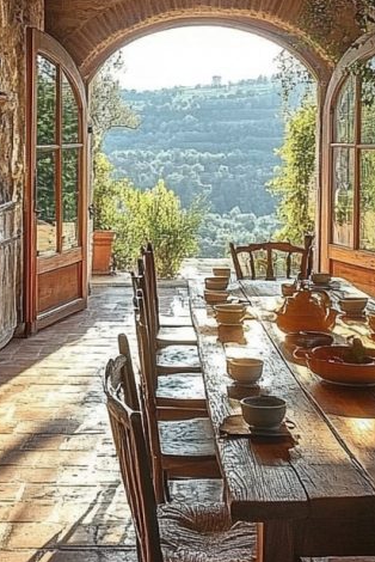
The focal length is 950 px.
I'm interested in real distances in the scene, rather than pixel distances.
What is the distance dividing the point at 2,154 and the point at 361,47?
2.68 metres

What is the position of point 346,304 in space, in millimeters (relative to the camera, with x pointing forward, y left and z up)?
(4174, -694, -98)

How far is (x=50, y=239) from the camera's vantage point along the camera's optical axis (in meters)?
7.66

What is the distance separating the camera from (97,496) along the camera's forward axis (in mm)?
3896

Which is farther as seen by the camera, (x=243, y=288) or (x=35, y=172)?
(x=35, y=172)

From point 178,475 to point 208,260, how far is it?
942 cm

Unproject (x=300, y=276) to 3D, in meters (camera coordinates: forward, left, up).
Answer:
(4.57, -0.54, 0.02)

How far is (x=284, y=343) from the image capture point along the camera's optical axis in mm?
3600

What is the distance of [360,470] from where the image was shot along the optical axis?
7.20 ft

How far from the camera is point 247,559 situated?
7.82 ft

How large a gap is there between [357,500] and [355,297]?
2400 millimetres

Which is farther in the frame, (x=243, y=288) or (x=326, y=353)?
(x=243, y=288)

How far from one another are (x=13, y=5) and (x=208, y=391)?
4788mm

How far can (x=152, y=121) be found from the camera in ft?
65.8

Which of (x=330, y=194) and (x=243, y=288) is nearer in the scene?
(x=243, y=288)

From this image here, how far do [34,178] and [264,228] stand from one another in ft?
31.6

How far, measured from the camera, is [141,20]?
8.01 m

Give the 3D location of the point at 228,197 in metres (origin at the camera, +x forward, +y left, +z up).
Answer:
(18.31, -0.80, 1.61)

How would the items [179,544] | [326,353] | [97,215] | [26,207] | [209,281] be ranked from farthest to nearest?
[97,215] > [26,207] > [209,281] > [326,353] > [179,544]

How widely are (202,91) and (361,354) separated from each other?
17964 millimetres

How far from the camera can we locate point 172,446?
10.9 ft

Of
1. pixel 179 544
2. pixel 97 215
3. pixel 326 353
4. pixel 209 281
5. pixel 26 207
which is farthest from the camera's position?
pixel 97 215

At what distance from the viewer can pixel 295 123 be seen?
947cm
